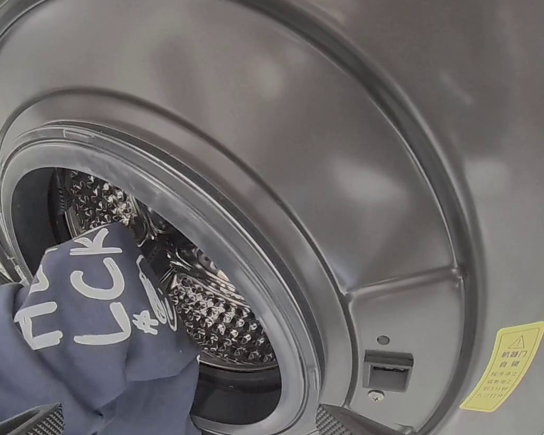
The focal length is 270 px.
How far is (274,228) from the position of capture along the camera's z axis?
0.103 meters

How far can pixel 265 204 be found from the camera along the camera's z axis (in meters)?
0.099

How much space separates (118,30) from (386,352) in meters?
0.159

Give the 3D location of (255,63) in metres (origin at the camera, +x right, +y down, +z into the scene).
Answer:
(-0.002, -0.042, 0.073)

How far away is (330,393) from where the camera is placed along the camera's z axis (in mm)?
135

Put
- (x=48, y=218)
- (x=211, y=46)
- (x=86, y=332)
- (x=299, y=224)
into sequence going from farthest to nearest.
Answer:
(x=48, y=218) → (x=86, y=332) → (x=299, y=224) → (x=211, y=46)

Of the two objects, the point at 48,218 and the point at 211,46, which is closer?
the point at 211,46

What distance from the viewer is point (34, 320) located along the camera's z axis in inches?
4.28

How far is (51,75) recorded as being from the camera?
0.305ft

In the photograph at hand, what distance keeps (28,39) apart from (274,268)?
0.497 ft

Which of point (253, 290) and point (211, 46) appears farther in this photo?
point (253, 290)

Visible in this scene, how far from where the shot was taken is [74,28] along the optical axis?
78 millimetres

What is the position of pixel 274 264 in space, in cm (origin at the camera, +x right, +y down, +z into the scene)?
(0.1, 1.8, 10.9)

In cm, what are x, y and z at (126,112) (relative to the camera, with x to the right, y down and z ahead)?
(-5.4, -4.4, 9.6)

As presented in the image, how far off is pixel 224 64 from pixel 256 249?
6.5 cm

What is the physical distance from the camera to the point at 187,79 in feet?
0.270

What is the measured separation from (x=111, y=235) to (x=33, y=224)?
12.6 cm

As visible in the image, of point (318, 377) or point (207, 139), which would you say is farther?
point (318, 377)

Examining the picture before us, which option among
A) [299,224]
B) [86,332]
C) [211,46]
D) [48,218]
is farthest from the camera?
[48,218]

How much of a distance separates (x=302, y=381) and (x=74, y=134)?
171 millimetres

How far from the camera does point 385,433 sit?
6.9cm

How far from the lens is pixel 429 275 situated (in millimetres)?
86
